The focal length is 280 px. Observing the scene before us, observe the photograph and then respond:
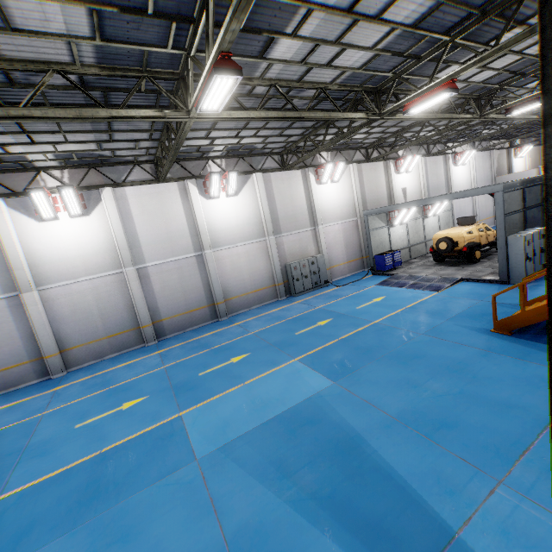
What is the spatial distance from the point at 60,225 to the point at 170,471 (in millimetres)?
11807

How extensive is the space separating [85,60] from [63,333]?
11.3m

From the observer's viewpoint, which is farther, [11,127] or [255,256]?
[255,256]

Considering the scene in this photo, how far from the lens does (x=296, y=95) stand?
10.2 m

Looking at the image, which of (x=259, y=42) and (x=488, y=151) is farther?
(x=488, y=151)

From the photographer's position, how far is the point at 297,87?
30.4 feet

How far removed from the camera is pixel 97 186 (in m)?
13.0

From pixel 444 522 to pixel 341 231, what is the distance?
17.8 meters

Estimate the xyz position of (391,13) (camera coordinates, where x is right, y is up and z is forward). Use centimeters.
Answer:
(285, 650, 683)

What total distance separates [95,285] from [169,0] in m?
11.8

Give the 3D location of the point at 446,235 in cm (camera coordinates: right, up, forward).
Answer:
(1044, 246, 1692)

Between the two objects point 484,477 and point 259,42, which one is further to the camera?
point 259,42

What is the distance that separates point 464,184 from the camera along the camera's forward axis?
1078 inches

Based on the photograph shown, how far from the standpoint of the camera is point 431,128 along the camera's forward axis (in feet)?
64.2

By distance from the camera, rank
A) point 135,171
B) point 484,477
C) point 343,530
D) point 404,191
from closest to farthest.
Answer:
point 343,530
point 484,477
point 135,171
point 404,191

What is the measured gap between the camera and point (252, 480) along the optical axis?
5324 mm

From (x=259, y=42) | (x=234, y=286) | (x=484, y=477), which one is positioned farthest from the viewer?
(x=234, y=286)

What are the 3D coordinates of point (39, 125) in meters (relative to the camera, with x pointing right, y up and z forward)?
(-7.45, 4.73, 8.68)

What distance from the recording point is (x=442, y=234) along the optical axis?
17.1 meters

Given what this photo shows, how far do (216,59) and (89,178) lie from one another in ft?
35.0

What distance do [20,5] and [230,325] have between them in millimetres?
12623

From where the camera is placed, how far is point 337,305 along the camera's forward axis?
14.5 m

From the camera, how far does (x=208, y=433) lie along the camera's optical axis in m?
6.89
